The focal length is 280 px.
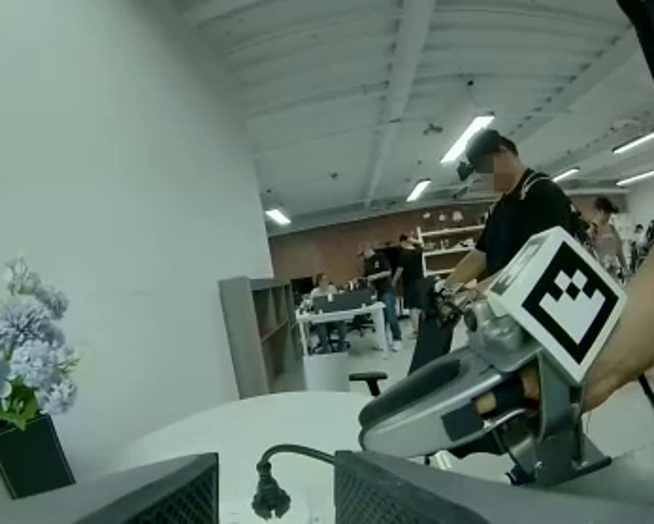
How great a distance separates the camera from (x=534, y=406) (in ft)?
0.51

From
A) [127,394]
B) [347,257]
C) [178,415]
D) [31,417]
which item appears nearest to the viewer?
[31,417]

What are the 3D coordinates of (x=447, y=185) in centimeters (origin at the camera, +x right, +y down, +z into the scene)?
(187.9, -121.5, 443.3)

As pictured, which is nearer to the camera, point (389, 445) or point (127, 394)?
point (389, 445)

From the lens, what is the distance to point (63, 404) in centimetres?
17.6

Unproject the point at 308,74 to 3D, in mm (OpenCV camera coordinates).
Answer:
(-113, -1592, 2275)

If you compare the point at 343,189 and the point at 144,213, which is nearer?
the point at 144,213

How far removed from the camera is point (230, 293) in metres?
1.11

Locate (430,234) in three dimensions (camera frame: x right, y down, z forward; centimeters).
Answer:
(157.1, -43.6, 436.1)

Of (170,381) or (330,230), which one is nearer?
(170,381)

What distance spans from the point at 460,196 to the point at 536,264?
4894mm

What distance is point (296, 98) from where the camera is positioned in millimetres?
2546

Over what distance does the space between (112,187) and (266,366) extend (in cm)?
93.0

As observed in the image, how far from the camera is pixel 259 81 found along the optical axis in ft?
7.28

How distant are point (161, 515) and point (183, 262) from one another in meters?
0.94

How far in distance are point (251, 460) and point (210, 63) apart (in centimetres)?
205.5

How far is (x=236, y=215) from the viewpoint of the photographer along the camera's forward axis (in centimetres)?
156.3

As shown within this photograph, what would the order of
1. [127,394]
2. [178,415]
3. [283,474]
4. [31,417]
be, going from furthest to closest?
[178,415] → [127,394] → [283,474] → [31,417]

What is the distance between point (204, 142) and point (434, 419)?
4.770ft

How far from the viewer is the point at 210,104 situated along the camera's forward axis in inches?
56.52

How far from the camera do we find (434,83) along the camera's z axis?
8.729 feet

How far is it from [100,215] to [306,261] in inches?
146.52

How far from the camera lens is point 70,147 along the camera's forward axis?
0.47m
